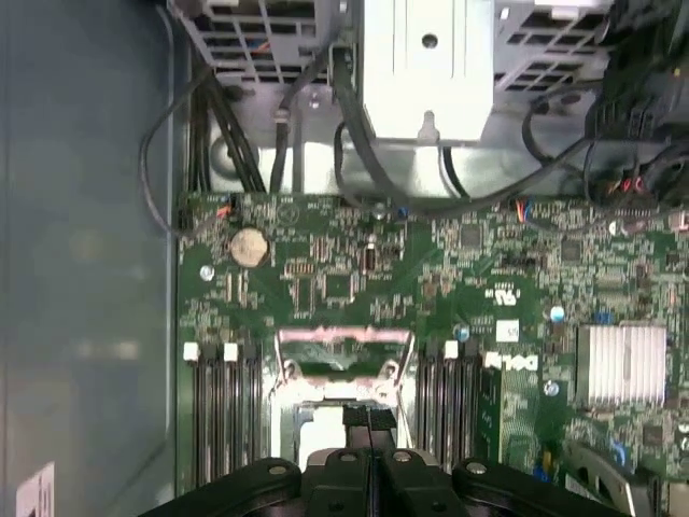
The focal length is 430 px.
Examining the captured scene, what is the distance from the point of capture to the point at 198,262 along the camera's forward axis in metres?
0.236

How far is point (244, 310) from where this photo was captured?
0.238 metres

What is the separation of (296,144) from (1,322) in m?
0.176

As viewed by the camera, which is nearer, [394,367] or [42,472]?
[42,472]

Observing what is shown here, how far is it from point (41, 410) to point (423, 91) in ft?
0.542

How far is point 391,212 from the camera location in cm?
23.9

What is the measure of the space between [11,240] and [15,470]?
0.064 meters

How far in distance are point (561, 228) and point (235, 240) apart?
7.27 inches

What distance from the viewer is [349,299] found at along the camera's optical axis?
9.43 inches

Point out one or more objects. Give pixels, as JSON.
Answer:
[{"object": "cpu", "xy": [322, 439]}]

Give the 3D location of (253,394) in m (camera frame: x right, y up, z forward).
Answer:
(-0.050, -0.073, 0.236)

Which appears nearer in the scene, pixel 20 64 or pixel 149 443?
pixel 20 64

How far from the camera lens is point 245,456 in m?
0.237

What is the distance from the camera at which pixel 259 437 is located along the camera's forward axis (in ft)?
0.780

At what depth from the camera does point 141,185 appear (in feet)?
0.642

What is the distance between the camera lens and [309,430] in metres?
0.232

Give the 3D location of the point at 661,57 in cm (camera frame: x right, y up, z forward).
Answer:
(12.3, 8.0, 16.4)

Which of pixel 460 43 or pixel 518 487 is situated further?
pixel 460 43
